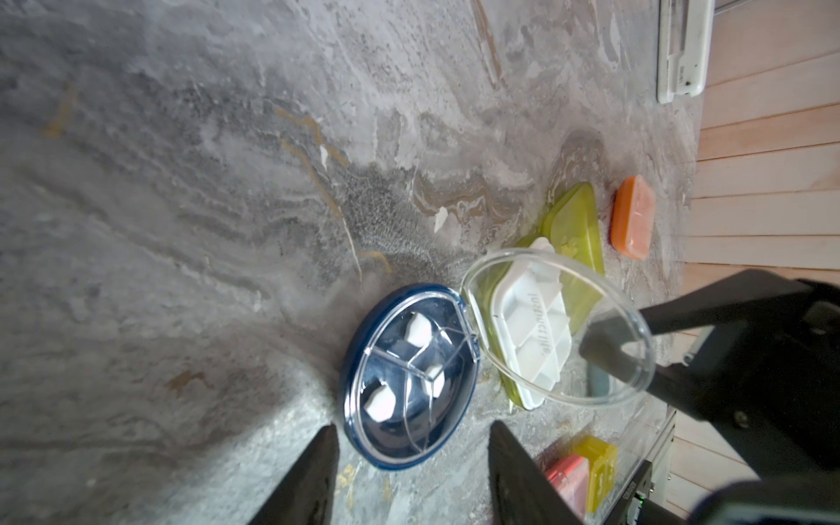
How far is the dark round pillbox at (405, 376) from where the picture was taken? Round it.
13 centimeters
